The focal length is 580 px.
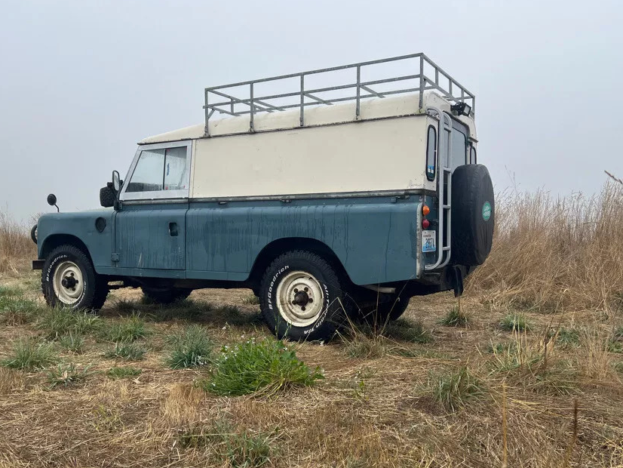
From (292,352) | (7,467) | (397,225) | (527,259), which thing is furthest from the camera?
(527,259)

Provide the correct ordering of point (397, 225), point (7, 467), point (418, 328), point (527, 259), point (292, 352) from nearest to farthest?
point (7, 467)
point (292, 352)
point (397, 225)
point (418, 328)
point (527, 259)

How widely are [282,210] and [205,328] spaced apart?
1.60 m

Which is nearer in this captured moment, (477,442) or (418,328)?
(477,442)

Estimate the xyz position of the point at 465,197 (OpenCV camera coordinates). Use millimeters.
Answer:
(1475, -349, 5590)

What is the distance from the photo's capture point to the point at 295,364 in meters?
3.88

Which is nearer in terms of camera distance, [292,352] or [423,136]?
[292,352]

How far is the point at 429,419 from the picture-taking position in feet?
10.4

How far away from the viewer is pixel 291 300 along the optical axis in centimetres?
574

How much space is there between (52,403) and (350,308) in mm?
2743

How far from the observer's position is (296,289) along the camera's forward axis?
5.73m

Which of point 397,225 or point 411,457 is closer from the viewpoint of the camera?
point 411,457

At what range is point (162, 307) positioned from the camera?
317 inches

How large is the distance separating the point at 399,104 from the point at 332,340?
91.9 inches

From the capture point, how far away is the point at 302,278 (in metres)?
5.70

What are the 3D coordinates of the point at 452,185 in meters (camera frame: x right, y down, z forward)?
(1.39, -0.48, 5.75)

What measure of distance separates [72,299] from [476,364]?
5337mm

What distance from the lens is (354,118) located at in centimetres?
561

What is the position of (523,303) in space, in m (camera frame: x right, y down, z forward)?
(3.06, 1.01, 8.40)

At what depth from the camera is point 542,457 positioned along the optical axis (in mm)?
2675

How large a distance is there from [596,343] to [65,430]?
13.8ft

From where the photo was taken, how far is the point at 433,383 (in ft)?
11.9

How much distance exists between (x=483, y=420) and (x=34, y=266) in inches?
254
